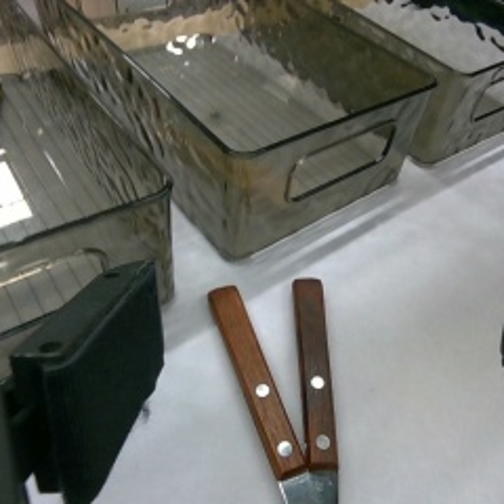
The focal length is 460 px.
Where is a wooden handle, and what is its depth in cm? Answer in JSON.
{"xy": [225, 299], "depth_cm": 23.1}
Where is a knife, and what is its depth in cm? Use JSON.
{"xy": [305, 475], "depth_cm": 18.2}
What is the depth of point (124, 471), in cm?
18.2
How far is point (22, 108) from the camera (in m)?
0.326
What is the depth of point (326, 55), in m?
0.341
